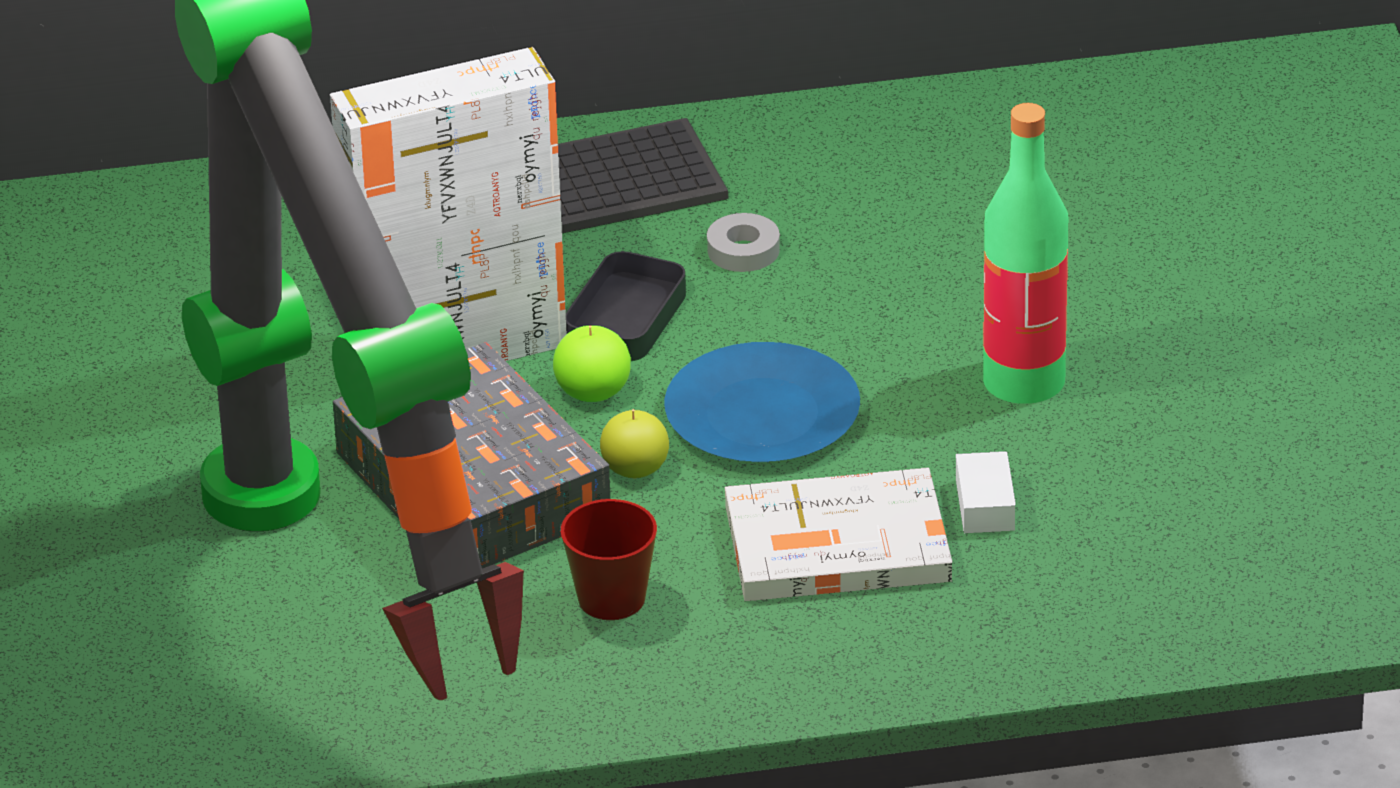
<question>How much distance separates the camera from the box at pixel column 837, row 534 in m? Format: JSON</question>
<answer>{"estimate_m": 5.21}</answer>
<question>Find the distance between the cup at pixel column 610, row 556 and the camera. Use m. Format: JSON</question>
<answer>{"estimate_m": 5.19}</answer>
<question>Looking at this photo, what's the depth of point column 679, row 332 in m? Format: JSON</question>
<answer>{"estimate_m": 5.49}</answer>
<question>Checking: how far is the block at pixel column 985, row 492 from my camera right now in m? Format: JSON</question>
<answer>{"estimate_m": 5.24}</answer>
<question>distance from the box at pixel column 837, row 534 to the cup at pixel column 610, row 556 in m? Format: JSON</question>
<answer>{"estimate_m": 0.20}</answer>
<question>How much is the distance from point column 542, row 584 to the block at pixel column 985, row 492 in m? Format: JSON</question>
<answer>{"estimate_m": 0.41}</answer>
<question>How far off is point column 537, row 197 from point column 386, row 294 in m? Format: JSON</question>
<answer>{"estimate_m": 0.52}</answer>
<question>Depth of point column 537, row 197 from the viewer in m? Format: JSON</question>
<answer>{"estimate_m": 5.36}</answer>
